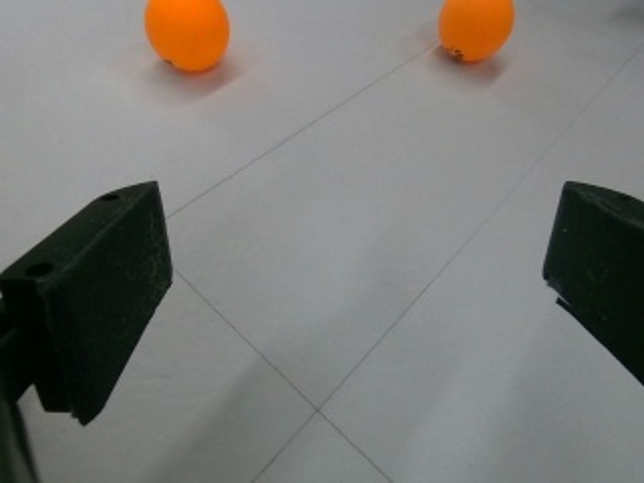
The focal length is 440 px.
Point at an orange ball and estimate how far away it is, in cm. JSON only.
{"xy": [186, 23], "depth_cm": 20.0}
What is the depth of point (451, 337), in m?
0.152
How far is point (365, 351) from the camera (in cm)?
14.6
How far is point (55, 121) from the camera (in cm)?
19.6
